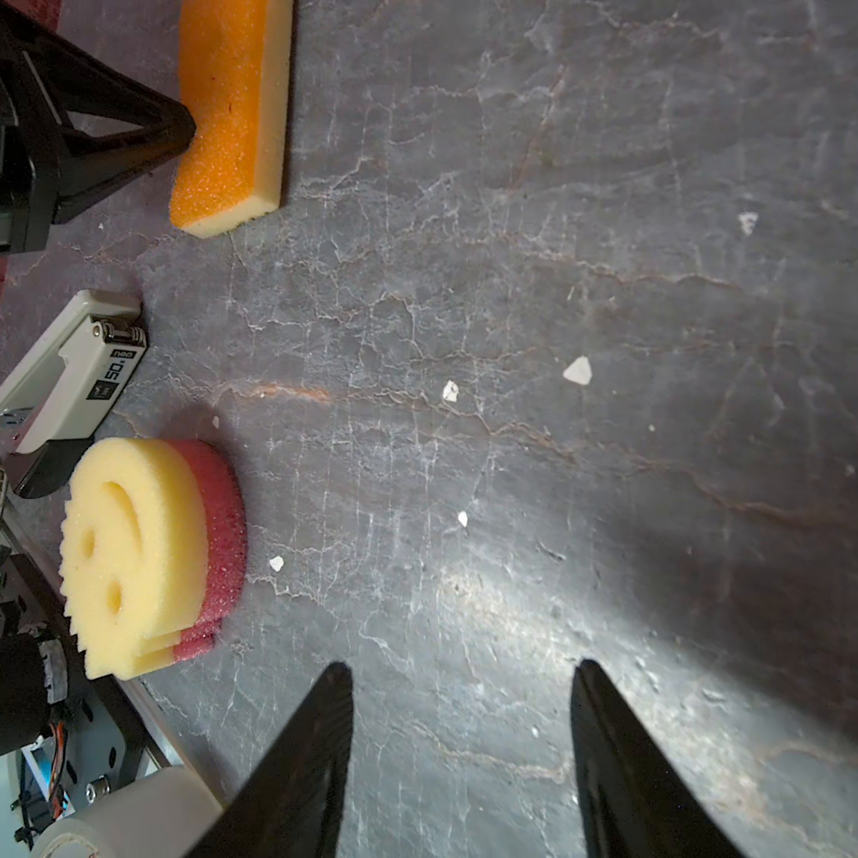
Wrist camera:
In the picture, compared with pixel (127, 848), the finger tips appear higher.
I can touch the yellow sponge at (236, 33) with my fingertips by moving 4.2 inches left, 5.5 inches up and 8.6 inches forward.
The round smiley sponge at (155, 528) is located 6.8 inches from the end effector's fingertips.
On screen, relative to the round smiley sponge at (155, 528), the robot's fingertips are lower.
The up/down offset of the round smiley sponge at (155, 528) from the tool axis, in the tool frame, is 1.7 inches down.
